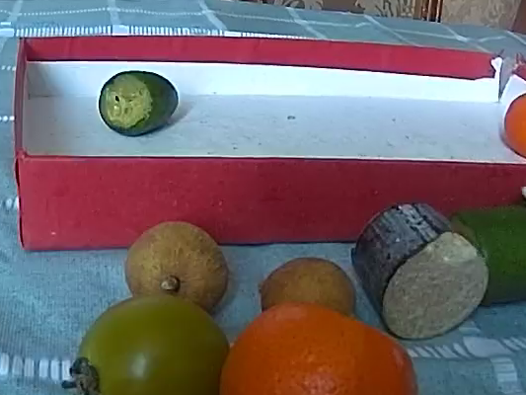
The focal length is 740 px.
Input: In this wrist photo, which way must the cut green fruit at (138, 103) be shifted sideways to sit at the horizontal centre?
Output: right
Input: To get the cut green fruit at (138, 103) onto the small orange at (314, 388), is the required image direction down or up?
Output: down
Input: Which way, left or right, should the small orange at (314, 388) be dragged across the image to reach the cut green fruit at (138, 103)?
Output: left
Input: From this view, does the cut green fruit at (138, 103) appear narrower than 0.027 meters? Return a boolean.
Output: false
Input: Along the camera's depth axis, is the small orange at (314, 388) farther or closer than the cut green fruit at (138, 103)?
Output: closer
